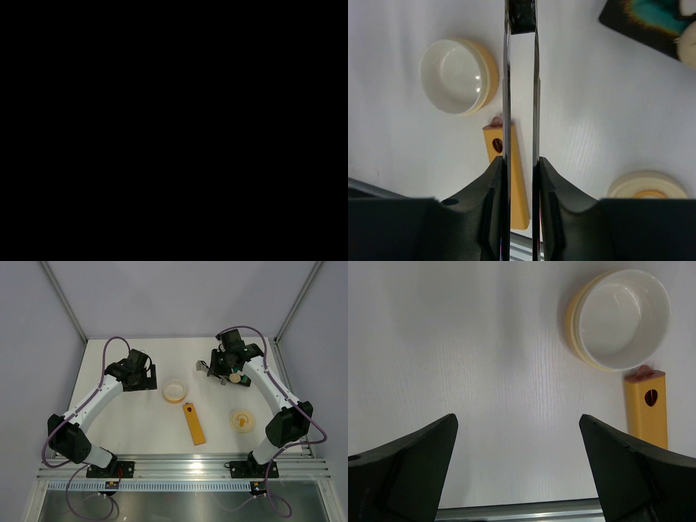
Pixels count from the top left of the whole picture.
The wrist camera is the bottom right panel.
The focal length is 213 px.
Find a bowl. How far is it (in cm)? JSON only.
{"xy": [623, 321], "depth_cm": 29.1}
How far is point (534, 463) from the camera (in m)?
0.349
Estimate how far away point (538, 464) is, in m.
0.350
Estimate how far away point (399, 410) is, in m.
0.303
